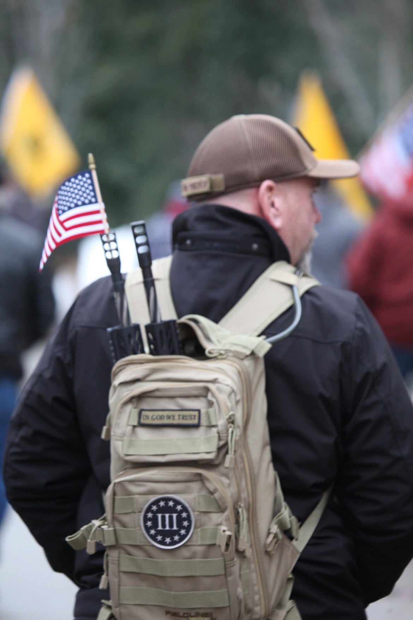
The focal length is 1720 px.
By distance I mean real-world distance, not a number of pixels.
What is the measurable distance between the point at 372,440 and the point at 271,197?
2.61ft

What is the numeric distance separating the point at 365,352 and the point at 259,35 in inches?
1916

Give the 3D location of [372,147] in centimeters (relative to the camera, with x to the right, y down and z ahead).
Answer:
(142, -139, 1462)

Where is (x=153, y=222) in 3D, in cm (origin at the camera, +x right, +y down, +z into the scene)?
(-53, -88, 1719)

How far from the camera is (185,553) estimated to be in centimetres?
402

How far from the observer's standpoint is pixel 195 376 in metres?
4.11

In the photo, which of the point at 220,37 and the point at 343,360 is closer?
the point at 343,360

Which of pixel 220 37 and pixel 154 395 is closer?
pixel 154 395

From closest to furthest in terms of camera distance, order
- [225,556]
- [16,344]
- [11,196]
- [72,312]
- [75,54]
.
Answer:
[225,556] < [72,312] < [16,344] < [11,196] < [75,54]

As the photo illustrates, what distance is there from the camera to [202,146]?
508cm

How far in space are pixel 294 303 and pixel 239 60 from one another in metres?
48.7

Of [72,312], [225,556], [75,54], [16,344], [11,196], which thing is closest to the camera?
[225,556]

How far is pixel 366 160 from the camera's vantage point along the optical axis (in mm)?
14172

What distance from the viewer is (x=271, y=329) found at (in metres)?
4.53

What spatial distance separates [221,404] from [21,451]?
1171mm

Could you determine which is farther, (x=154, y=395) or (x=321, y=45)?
(x=321, y=45)

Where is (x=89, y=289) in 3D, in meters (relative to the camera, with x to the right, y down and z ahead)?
(-0.34, -0.06, 5.05)

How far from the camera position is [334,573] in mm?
4578

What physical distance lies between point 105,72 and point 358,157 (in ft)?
58.0

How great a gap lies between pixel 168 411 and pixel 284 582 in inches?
24.3

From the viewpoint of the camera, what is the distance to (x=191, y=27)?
201 feet

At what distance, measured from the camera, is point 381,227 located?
37.4ft

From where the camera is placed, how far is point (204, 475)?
3.98m
